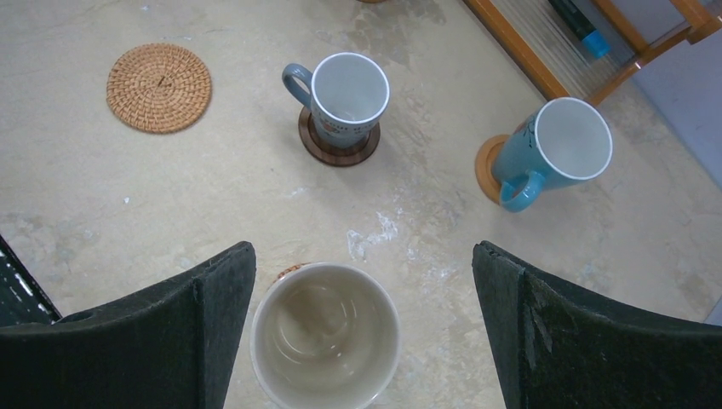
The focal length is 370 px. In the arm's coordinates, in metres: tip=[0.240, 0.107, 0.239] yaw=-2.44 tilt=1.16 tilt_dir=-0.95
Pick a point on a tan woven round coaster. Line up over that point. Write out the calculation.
Tan woven round coaster: at (158, 78)
Where the gripper would land: (338, 270)
Error right in the picture ≈ -0.175 m
Error up in the picture ≈ 0.200 m
Picture right, in the arm's axes = (cos(yaw), sin(yaw)) = (cos(-2.44), sin(-2.44)) = (-0.764, -0.645)
Picture up, in the arm's axes = (-sin(yaw), cos(yaw)) = (0.645, -0.764)
Move = error right · picture right + error up · picture up = -0.175 · (-0.764, -0.645) + 0.200 · (0.645, -0.764) = (0.263, -0.040) m
New position = tip + move = (0.240, 0.107) + (0.263, -0.040) = (0.503, 0.067) m
Length of the move = √(0.263² + (-0.040)²) = 0.266 m
Lined up before moving (within 0.02 m)? 0.266 ≥ 0.02, so no
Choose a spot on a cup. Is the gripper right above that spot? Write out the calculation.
Cup: at (346, 84)
Where the gripper would land: (338, 270)
Error right in the picture ≈ 0.010 m
Error up in the picture ≈ 0.171 m
Picture right, in the arm's axes = (cos(yaw), sin(yaw)) = (cos(-2.44), sin(-2.44)) = (-0.764, -0.645)
Picture up, in the arm's axes = (-sin(yaw), cos(yaw)) = (0.645, -0.764)
Move = error right · picture right + error up · picture up = 0.010 · (-0.764, -0.645) + 0.171 · (0.645, -0.764) = (0.103, -0.137) m
New position = tip + move = (0.240, 0.107) + (0.103, -0.137) = (0.343, -0.030) m
Length of the move = √(0.103² + (-0.137)²) = 0.171 m
Lined up (within 0.02 m)? 0.171 ≥ 0.02, so no
